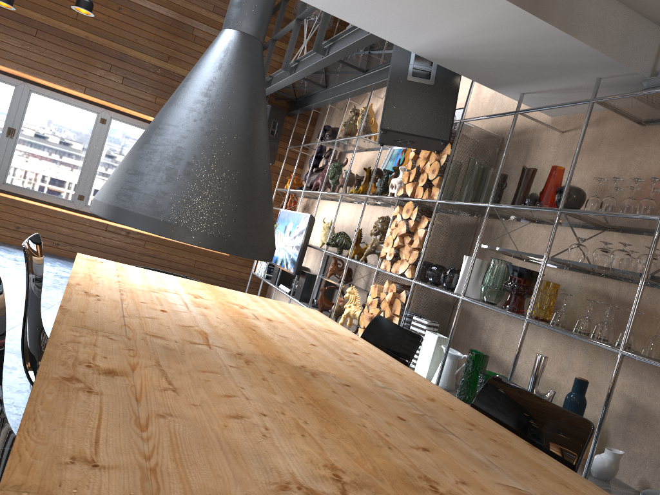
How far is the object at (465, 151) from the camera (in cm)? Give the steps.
Edge pixels: (451, 151), (488, 151)
Actual span: about 26.4 cm
Span in the image = 488 - 451 = 37 px
Focal length: about 570 px
Depth = focal length * actual span / span in the image = 570 * 26.4 / 37 = 406.7 cm
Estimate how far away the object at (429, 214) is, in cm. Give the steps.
Edge pixels: (412, 214), (450, 222)
Actual span: about 27.9 cm
Span in the image = sqrt((450 - 412)^2 + (222 - 214)^2) = 39 px
Depth = focal length * actual span / span in the image = 570 * 27.9 / 39 = 407.8 cm
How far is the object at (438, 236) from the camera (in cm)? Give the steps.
Edge pixels: (421, 246), (459, 233)
Actual span: about 28.2 cm
Span in the image = sqrt((459 - 421)^2 + (246 - 233)^2) = 40 px
Depth = focal length * actual span / span in the image = 570 * 28.2 / 40 = 401.9 cm
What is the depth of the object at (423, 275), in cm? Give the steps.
Edge pixels: (408, 268), (441, 276)
Actual span: about 24.1 cm
Span in the image = sqrt((441 - 408)^2 + (276 - 268)^2) = 34 px
Depth = focal length * actual span / span in the image = 570 * 24.1 / 34 = 404.0 cm
